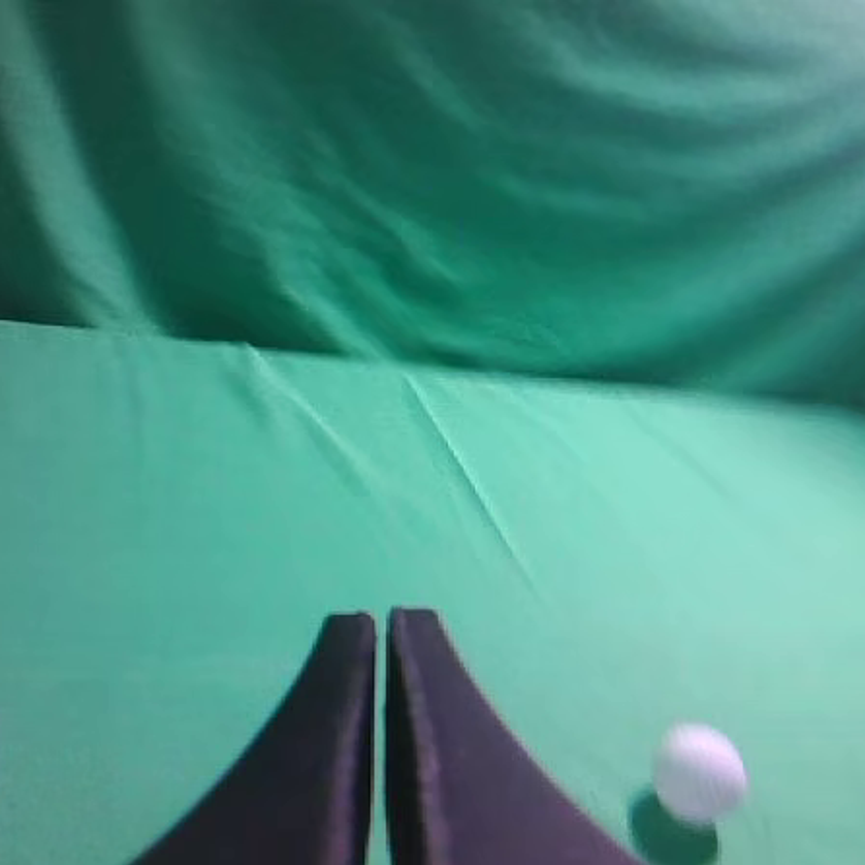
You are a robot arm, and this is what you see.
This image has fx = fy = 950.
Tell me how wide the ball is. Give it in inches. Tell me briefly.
A gripper closing on the ball needs an opening of about 1.6 inches.
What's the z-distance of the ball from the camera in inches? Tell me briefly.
The ball has a depth from the camera of 16.0 inches.
